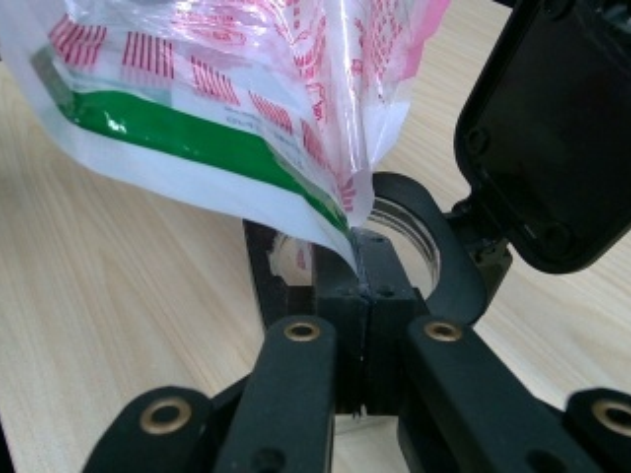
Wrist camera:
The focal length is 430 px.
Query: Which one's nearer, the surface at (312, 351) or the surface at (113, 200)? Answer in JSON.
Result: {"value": "surface at (312, 351)"}
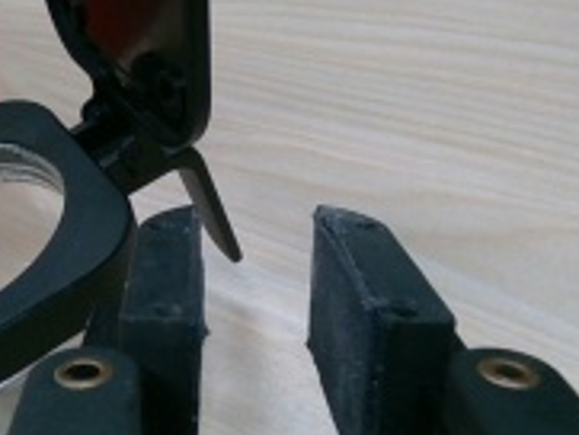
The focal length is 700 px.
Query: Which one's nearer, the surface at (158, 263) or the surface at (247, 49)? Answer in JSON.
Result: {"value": "surface at (158, 263)"}
